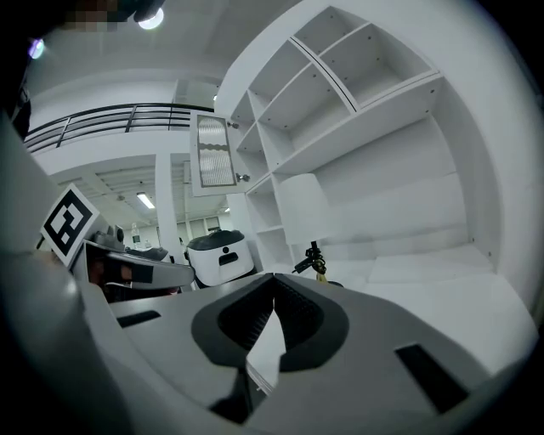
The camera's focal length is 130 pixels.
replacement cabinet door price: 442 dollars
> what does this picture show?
a fisheye view from a gripper with dark fingers, facing white shelving with an open cabinet door, with a black railing and ceiling lights in the background.
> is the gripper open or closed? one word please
closed
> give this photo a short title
gripper by white shelves
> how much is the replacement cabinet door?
442 dollars
> As seen in the photo, which lies farther from the camera: pixel 182,137 or the lamp at 314,260?
pixel 182,137
